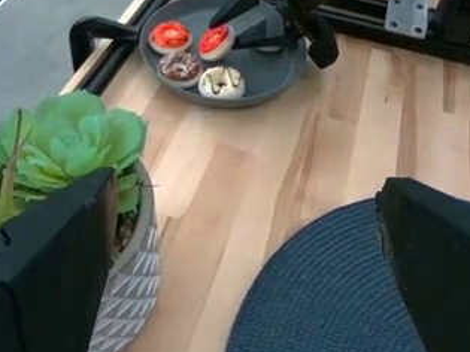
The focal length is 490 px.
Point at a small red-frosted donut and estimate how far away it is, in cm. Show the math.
Location: (169, 41)
Endpoints: (149, 37), (190, 37)
Span in pixels = 190 - 149 = 41 px
True span ~ 4.8 cm
Distance from the camera = focal length * true span / span in pixels = 490 * 4.8 / 41 = 57.4 cm
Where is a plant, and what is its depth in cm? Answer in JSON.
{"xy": [87, 137], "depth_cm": 29.6}
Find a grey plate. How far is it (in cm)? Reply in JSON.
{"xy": [269, 70], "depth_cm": 56.1}
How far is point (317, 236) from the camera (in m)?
0.419
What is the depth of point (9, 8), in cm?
206.8
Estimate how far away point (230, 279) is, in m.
0.394
